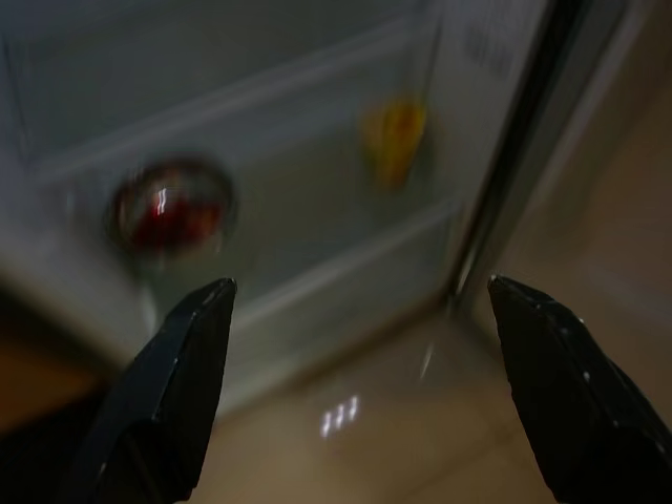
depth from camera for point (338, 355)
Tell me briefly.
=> Its depth is about 0.771 meters.
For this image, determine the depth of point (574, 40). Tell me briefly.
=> Around 0.369 meters.
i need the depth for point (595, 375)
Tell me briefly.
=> Its depth is about 0.072 meters.
